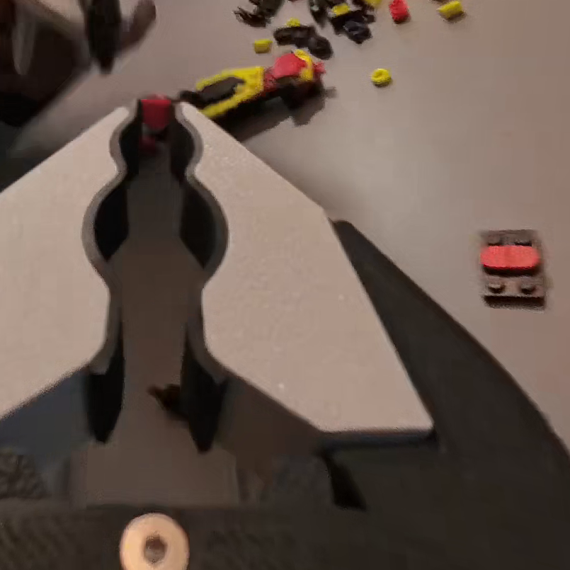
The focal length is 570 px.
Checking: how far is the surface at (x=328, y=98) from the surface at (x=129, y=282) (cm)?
12.9 cm
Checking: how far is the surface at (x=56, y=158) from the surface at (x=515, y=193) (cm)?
16.9 cm
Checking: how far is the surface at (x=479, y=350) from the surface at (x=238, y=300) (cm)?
3.1 cm
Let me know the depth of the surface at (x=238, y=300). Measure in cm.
8.2 cm
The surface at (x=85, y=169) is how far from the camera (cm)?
9.8 cm
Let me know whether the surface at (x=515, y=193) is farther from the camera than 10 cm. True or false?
true
